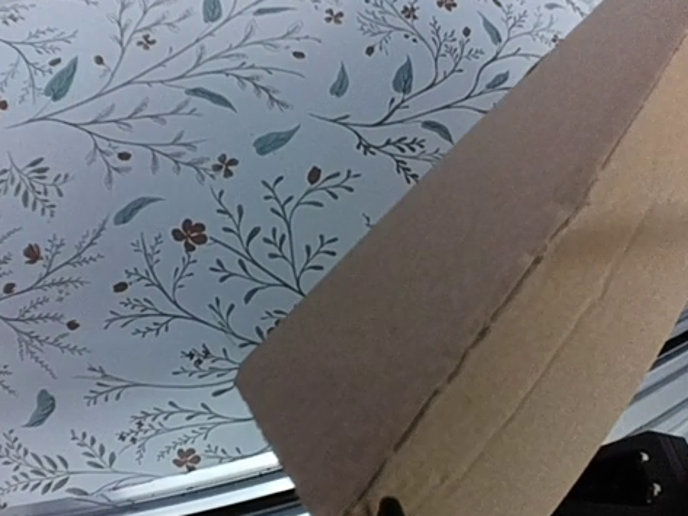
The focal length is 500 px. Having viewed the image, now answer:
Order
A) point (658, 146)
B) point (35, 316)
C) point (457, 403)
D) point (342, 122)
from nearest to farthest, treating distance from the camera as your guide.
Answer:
point (457, 403) < point (658, 146) < point (35, 316) < point (342, 122)

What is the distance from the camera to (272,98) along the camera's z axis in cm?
30.0

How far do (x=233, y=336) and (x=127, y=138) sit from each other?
13.5 cm

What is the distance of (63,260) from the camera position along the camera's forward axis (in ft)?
0.846

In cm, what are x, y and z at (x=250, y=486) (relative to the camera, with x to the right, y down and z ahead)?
(-5.6, 13.4, 26.7)

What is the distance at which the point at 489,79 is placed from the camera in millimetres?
339

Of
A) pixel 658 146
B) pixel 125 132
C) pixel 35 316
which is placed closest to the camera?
pixel 658 146

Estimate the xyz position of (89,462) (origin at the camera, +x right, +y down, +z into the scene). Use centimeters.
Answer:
(-14.8, 11.7, 24.4)

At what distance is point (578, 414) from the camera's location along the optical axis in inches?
4.70

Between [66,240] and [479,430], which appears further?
[66,240]

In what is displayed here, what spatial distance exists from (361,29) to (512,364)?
27.7cm

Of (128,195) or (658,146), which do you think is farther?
(128,195)

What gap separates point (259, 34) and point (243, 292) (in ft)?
0.557

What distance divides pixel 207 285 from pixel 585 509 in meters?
0.221

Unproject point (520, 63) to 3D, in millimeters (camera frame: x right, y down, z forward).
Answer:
(135, -152, 349)

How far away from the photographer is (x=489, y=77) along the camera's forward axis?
0.340m

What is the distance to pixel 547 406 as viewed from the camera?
0.387 feet

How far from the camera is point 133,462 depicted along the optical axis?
25.1 cm

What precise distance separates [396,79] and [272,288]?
163 millimetres

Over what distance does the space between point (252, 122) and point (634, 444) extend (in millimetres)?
265

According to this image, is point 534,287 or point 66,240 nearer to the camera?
point 534,287

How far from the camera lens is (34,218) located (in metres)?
0.256

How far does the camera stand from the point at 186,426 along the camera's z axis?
26.1 centimetres
